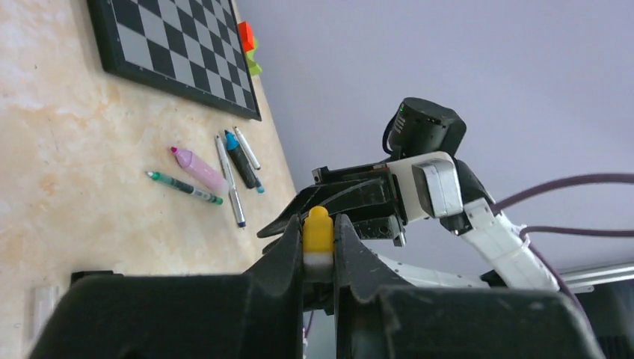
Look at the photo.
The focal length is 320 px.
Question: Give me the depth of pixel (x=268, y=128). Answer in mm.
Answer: The depth is 670 millimetres.

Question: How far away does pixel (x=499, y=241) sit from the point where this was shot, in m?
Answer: Close to 0.406 metres.

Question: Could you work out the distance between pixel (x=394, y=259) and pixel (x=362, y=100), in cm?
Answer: Around 39.6 centimetres, point to point.

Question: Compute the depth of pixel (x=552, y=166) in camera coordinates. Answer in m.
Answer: Somewhere near 0.704 metres.

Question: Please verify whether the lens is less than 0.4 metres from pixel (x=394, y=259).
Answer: No

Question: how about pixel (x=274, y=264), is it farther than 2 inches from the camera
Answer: Yes

